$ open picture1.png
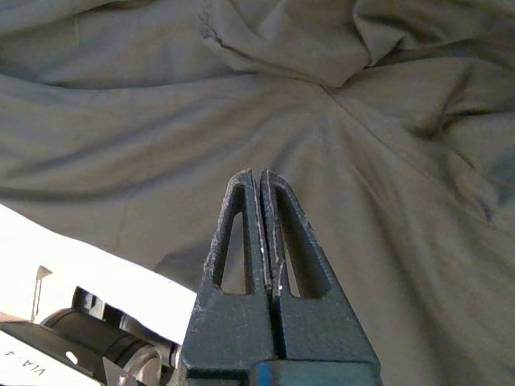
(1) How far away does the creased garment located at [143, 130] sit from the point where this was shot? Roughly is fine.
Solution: From where the picture was taken, the creased garment located at [143, 130] is about 25 centimetres away.
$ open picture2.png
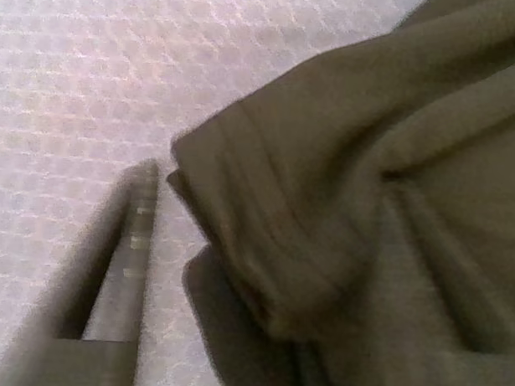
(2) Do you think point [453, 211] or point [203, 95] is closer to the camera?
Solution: Of point [203, 95] and point [453, 211], the one nearer the lens is point [453, 211].
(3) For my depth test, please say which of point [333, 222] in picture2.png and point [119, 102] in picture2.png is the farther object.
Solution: Comparing how far point [333, 222] in picture2.png and point [119, 102] in picture2.png are from the camera, the farther is point [119, 102] in picture2.png.
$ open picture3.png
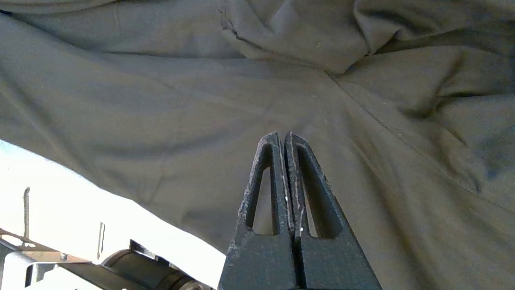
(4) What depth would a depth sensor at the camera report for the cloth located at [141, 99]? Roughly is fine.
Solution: Relative to the camera, the cloth located at [141, 99] sits at a depth of 24 centimetres.
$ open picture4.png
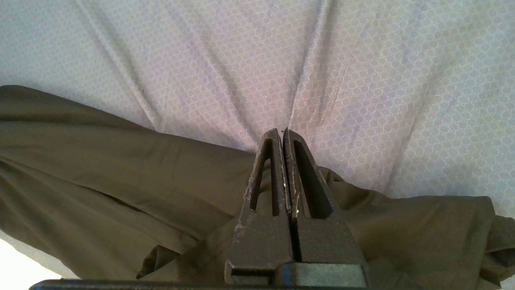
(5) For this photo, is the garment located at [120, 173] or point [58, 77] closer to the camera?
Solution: Of the garment located at [120, 173] and point [58, 77], nearest the camera position is the garment located at [120, 173].
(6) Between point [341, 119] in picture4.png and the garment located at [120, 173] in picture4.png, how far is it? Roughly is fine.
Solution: From the garment located at [120, 173] in picture4.png to point [341, 119] in picture4.png it is 24 centimetres.
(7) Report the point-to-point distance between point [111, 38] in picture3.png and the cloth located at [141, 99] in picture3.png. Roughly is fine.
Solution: In the real scene, point [111, 38] in picture3.png and the cloth located at [141, 99] in picture3.png are separated by 7 centimetres, point to point.
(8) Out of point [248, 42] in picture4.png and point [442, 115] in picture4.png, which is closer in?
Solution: Of point [248, 42] in picture4.png and point [442, 115] in picture4.png, the lower depth value goes to point [442, 115] in picture4.png.
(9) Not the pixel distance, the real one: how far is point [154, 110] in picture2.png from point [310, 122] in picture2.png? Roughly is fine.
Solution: A straight line from point [154, 110] in picture2.png to point [310, 122] in picture2.png would be 9 centimetres long.
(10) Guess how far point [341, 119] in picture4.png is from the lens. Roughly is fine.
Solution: Point [341, 119] in picture4.png has a depth from the camera of 27 centimetres.
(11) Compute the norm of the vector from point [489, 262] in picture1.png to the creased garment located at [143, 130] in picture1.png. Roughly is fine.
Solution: Taking depth into account, point [489, 262] in picture1.png and the creased garment located at [143, 130] in picture1.png are 21 centimetres apart.
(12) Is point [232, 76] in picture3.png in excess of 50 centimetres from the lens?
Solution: No
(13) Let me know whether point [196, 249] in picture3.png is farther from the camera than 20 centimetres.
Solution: Yes
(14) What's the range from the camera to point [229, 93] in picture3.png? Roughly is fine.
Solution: Point [229, 93] in picture3.png lies at roughly 21 centimetres from the camera.
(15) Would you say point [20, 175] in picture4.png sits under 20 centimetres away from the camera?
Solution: No
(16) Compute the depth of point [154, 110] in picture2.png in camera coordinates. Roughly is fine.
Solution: Looking through the camera, point [154, 110] in picture2.png is about 19 centimetres away.
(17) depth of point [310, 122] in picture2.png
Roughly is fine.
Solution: Point [310, 122] in picture2.png sits 11 centimetres from the camera.
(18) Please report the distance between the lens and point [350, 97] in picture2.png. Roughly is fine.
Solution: The z-distance from the camera to point [350, 97] in picture2.png is 11 centimetres.
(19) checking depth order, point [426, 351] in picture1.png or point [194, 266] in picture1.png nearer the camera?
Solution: Point [426, 351] in picture1.png and point [194, 266] in picture1.png differ in depth, and the closer of them is point [426, 351] in picture1.png.
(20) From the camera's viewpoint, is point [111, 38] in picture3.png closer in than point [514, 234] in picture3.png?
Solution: No
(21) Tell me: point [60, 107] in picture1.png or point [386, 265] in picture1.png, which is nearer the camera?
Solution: Of point [60, 107] in picture1.png and point [386, 265] in picture1.png, nearest the camera position is point [386, 265] in picture1.png.
